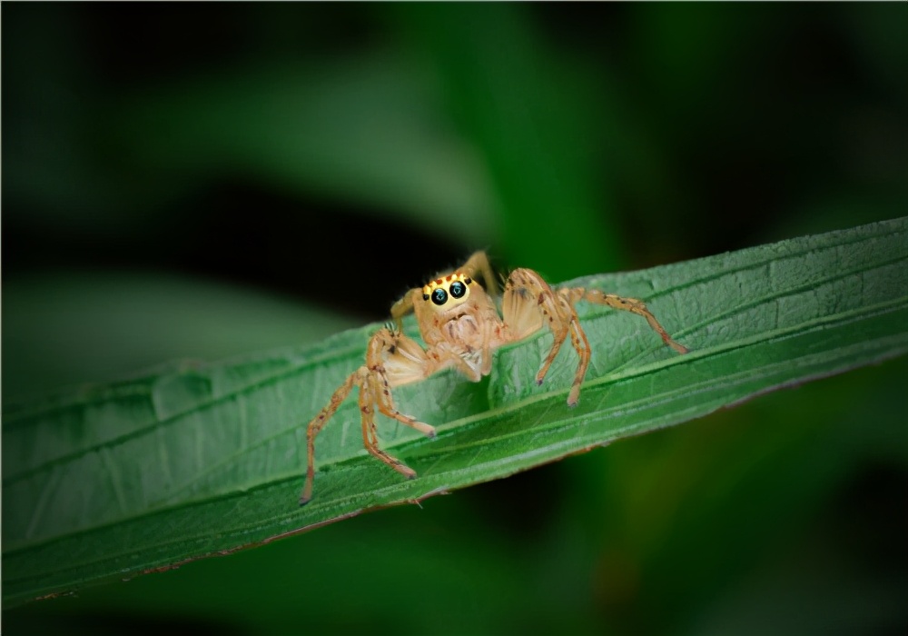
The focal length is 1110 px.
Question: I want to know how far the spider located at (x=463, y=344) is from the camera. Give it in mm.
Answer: 53

